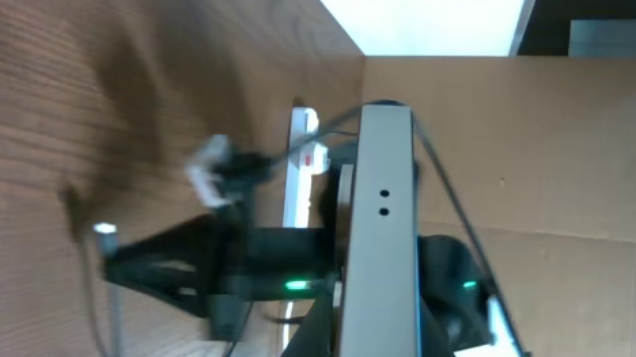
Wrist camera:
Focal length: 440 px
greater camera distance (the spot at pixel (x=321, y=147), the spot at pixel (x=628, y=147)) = spot at pixel (x=628, y=147)
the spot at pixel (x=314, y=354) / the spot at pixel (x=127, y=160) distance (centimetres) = 36
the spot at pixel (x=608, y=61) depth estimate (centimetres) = 91
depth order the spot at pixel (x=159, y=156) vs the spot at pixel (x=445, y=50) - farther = spot at pixel (x=445, y=50)
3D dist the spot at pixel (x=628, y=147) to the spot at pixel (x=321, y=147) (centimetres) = 69
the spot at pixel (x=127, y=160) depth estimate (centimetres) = 39
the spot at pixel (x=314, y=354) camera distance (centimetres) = 7
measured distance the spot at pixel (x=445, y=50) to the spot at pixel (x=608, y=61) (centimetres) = 36
